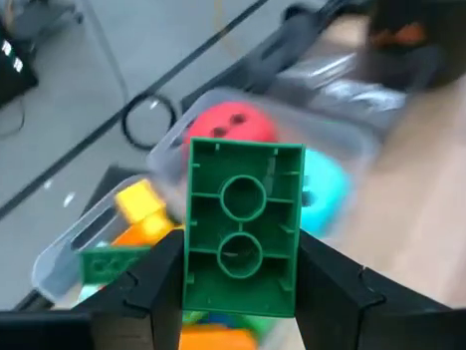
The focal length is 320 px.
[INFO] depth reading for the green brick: 9.3 cm
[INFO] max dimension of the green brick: 4.9 cm
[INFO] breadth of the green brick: 3.2 cm
